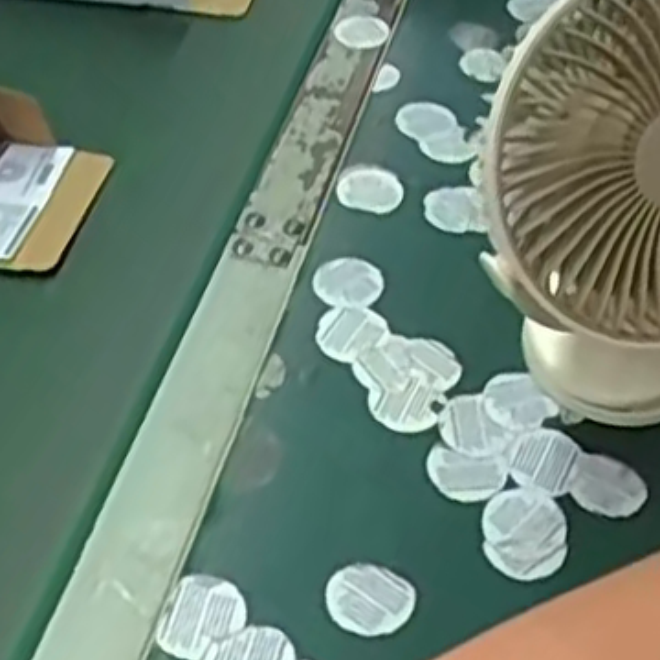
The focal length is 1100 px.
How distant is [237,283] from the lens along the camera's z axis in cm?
53.8

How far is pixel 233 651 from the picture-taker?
420 mm

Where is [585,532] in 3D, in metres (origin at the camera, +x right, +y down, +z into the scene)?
(0.105, 0.083, 0.450)

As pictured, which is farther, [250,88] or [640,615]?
[250,88]

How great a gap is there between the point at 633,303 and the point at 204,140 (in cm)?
26.3

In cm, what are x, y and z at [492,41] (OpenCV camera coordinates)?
(9.7, -17.2, 64.2)

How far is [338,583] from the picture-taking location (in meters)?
0.435

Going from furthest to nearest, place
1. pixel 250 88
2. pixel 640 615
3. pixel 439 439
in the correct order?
pixel 250 88 → pixel 439 439 → pixel 640 615

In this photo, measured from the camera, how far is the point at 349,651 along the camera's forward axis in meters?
0.420

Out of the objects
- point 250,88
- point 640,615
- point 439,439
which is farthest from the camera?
point 250,88

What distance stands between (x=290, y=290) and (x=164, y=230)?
3.16 inches

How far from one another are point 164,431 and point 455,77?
27.3cm

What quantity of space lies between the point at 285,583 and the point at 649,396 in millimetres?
175

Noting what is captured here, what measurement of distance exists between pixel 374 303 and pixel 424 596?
0.148 metres

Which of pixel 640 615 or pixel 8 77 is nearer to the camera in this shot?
pixel 640 615

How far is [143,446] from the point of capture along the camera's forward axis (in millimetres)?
480

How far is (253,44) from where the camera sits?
0.648 metres

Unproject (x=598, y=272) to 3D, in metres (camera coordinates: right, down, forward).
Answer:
(0.107, -0.023, 0.429)

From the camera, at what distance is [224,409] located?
0.490 m

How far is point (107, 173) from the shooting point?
1.928 ft

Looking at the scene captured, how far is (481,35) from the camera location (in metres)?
0.645

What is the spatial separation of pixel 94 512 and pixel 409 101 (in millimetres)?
284
